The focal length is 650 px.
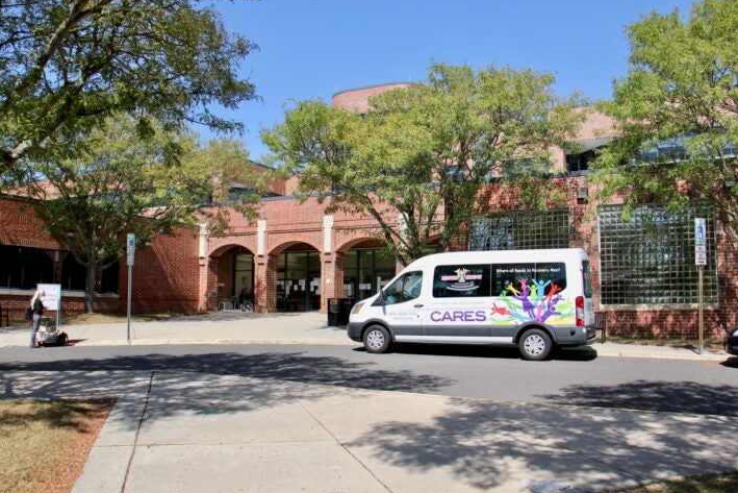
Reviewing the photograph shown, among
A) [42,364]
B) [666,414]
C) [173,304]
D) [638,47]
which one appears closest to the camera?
[666,414]

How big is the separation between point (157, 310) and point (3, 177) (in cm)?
2024

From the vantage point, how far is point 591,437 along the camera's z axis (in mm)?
6722

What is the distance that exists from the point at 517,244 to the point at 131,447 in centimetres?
1696

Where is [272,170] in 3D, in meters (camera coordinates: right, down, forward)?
(-3.04, -2.38, 20.24)

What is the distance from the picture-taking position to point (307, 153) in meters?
19.4

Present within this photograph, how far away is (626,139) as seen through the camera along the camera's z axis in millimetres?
15802

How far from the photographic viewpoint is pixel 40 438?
6201 mm

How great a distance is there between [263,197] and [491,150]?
54.9ft

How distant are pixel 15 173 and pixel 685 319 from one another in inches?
688

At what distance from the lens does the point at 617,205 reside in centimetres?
1986

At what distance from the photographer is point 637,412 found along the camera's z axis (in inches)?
320

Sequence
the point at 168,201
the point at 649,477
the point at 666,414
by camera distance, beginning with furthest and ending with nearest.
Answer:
the point at 168,201 → the point at 666,414 → the point at 649,477

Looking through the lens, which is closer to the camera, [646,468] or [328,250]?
[646,468]

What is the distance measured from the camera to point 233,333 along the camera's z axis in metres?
20.7

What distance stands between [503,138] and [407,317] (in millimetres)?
6583

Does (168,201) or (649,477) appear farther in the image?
(168,201)

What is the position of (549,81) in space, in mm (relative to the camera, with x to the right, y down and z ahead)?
(4983, -4551, 17868)

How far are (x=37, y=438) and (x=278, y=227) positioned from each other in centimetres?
2544

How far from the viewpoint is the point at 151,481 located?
512 centimetres

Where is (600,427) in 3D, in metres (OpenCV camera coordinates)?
(2.57, 2.01, 7.18)

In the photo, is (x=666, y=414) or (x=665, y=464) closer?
(x=665, y=464)

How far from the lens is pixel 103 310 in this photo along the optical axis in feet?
99.1
